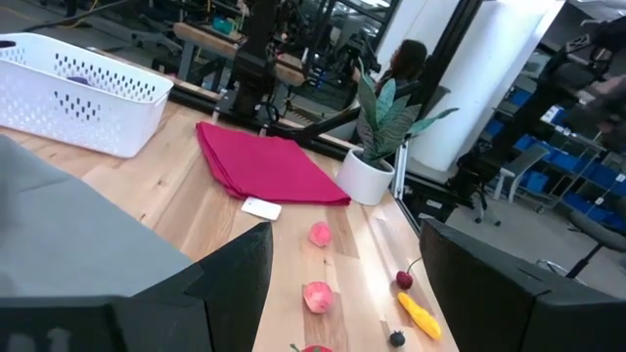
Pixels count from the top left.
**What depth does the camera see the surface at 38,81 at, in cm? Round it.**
about 35 cm

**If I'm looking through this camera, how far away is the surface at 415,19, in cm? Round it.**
about 449 cm

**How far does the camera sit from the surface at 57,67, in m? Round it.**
about 0.46 m

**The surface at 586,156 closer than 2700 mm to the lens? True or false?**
false

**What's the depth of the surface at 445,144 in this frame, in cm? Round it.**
about 478 cm

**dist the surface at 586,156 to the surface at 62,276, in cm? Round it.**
about 623 cm

